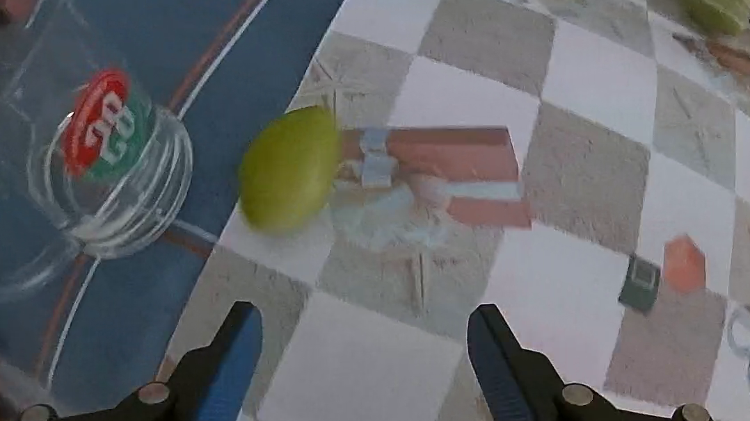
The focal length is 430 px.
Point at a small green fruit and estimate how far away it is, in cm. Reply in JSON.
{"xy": [285, 174], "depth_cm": 17.0}
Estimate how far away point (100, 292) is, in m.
0.18
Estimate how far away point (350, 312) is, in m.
0.17
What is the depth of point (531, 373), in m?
0.08
